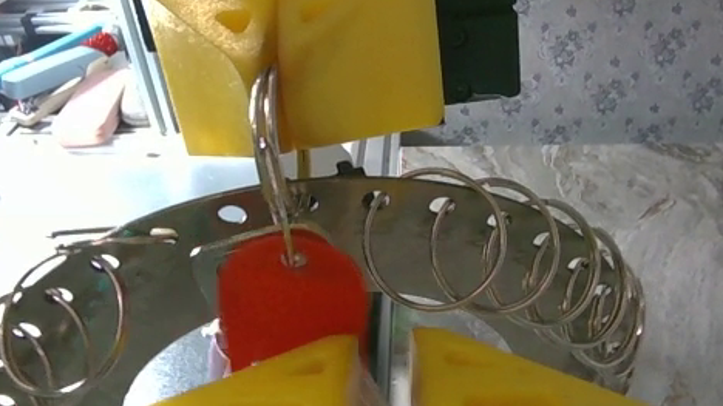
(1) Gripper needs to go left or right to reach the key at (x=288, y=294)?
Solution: Left, as far as I can tell.
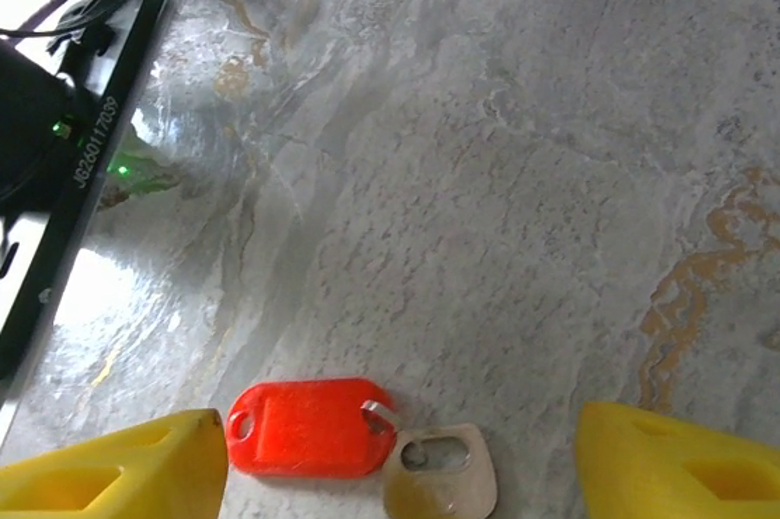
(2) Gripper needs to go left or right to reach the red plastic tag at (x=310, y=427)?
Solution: Left, as far as I can tell.
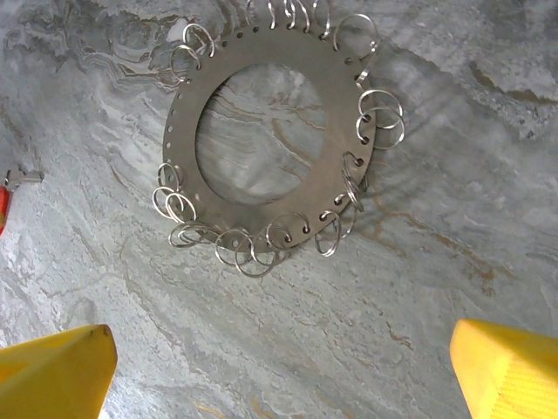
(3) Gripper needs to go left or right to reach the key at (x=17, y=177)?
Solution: Left, as far as I can tell.
